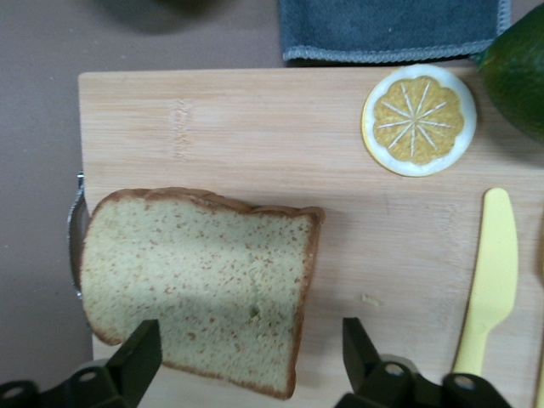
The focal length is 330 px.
- Tell me the distance from the camera to the spot at pixel (298,298). [centimeters] Leave out the unit.
= 18.6
- Tell me the distance from the camera to the spot at pixel (234,96). [centimeters] Leave out the unit.
= 19.2
- What depth does the camera see the slice seen at (195,281) at? [centimeters] Leave out the unit.
= 19.5
